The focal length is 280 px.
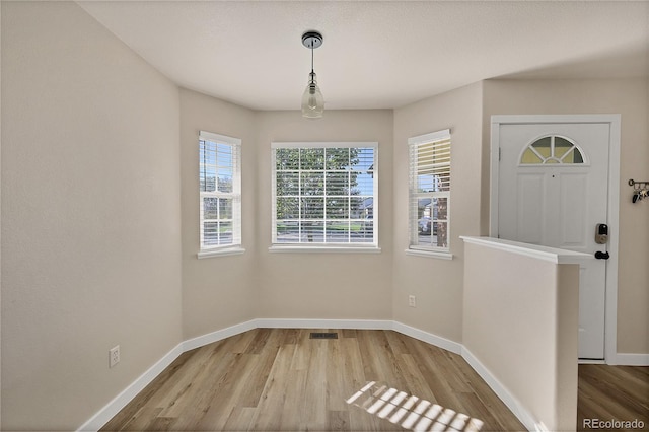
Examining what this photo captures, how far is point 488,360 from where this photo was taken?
2.36 metres

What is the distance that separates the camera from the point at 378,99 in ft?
10.3

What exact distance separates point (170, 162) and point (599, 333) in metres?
4.31

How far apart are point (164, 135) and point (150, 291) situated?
1.39 meters

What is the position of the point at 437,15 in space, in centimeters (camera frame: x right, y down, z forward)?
(71, -125, 178)

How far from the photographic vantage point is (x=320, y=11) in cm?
175

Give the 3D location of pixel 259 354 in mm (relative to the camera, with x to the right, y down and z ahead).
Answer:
(-648, 1371, 2820)

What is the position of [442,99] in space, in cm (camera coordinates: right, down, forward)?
(124, -122, 298)

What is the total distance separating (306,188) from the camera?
352 centimetres

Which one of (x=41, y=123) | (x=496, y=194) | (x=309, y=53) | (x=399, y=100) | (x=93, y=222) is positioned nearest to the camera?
(x=41, y=123)

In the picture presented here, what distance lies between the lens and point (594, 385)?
2301 mm

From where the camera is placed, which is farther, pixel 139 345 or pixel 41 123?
pixel 139 345

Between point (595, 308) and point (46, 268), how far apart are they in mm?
4196

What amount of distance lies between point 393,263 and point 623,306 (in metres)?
2.11

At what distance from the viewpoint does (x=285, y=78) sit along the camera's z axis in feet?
8.60

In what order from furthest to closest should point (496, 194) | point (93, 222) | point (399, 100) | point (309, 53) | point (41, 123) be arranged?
point (399, 100) → point (496, 194) → point (309, 53) → point (93, 222) → point (41, 123)

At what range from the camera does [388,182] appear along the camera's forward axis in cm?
343

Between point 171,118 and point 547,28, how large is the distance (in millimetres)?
3086

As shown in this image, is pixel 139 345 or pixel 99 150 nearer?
pixel 99 150

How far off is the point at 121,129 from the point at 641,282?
15.1ft

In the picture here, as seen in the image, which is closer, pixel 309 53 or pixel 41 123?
pixel 41 123

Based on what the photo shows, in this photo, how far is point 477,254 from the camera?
2.56 meters

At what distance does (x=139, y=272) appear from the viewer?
228cm
